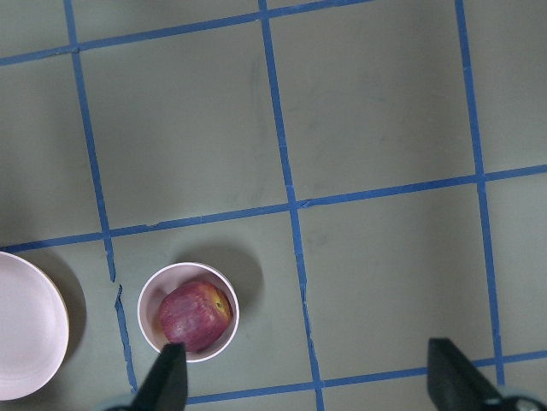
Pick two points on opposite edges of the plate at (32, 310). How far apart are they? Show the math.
Real size ≈ 16.5 cm
Opposite edges: (34, 265), (34, 391)
Size in the image = 391 − 265 = 126 px
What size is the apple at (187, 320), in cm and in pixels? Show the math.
Real size ≈ 8.2 cm
Opposite edges: (166, 336), (223, 294)
Size in the image = √((223 − 166)² + (336 − 294)²) = 71 px
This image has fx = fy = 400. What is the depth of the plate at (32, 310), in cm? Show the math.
Depth = focal length × real size / size in the image = 400 × 16.5 / 126 = 52.4 cm
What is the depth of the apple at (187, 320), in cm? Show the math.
Depth = focal length × real size / size in the image = 400 × 8.2 / 71 = 46.2 cm
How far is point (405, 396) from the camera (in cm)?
52.1
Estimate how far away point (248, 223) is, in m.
0.511
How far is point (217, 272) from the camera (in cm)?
49.0
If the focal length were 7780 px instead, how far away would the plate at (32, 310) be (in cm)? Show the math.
Depth = focal length × real size / size in the image = 7780 × 16.5 / 126 = 1018.8 cm
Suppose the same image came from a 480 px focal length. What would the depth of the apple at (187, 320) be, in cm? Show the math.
Depth = focal length × real size / size in the image = 480 × 8.2 / 71 = 55.4 cm
